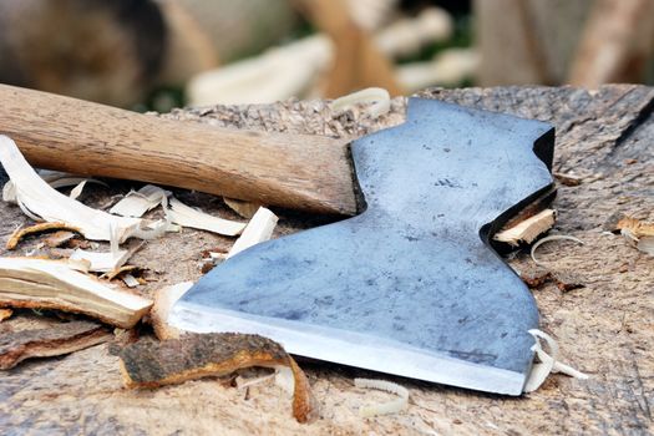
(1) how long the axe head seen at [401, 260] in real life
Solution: approx. 18.3 cm
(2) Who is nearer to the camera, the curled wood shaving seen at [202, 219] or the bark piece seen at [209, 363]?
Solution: the bark piece
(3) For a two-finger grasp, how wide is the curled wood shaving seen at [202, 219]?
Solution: approx. 0.9 cm
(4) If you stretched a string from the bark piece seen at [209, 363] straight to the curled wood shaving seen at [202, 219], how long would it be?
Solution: approx. 16.7 cm
